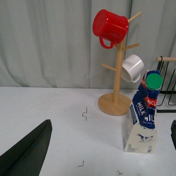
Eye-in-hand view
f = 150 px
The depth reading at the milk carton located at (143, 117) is 11.9 inches.
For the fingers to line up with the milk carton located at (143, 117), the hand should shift 3.6 inches right.
